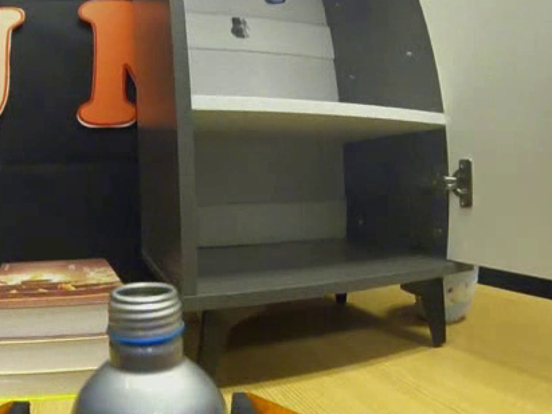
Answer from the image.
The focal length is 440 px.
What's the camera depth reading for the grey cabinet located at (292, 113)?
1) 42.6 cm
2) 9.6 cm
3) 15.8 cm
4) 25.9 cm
1
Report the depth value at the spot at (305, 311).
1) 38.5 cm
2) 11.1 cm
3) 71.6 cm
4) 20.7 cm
3
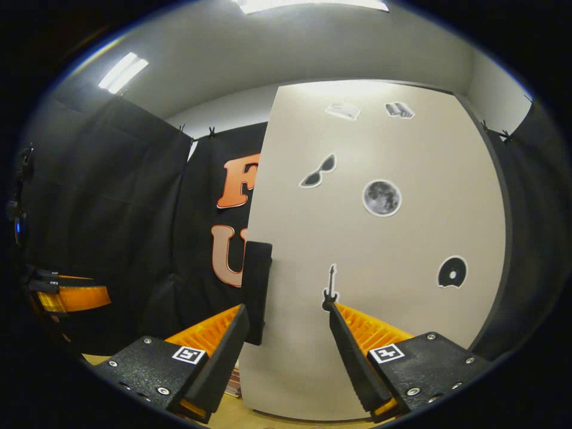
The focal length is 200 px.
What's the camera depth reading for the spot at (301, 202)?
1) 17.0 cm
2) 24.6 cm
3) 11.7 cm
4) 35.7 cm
2
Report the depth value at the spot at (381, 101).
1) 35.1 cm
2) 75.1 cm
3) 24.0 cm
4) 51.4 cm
3
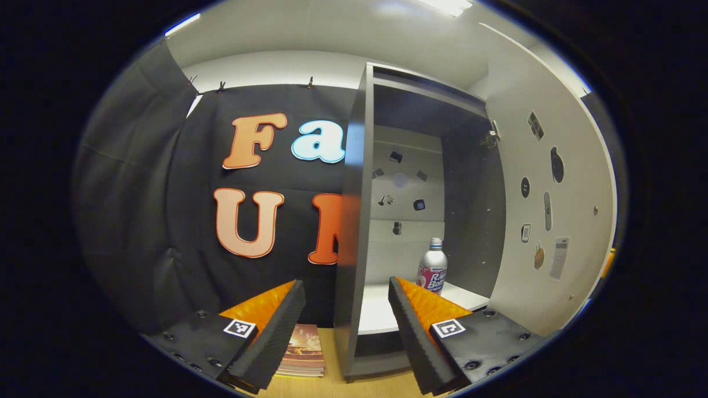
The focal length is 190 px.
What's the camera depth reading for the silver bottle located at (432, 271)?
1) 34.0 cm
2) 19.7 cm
1
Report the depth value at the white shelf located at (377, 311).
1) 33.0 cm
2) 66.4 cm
1
